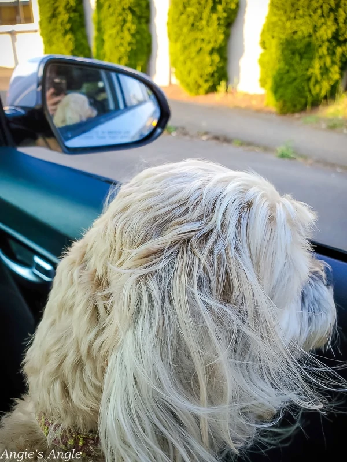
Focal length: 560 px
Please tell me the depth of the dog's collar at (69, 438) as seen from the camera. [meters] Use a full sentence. In camera coordinates, the dog's collar at (69, 438) has a depth of 0.448 m.
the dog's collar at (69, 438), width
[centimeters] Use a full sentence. The span of the dog's collar at (69, 438) from edge to edge is 1.7 cm.
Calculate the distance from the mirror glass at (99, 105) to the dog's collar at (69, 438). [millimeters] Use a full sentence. The distance separating the mirror glass at (99, 105) and the dog's collar at (69, 438) is roughly 532 mm.
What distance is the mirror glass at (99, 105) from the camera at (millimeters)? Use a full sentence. Relative to the camera, the mirror glass at (99, 105) sits at a depth of 843 mm.
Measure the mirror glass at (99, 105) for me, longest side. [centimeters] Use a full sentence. Lengthwise, the mirror glass at (99, 105) comes in at around 16.9 cm.
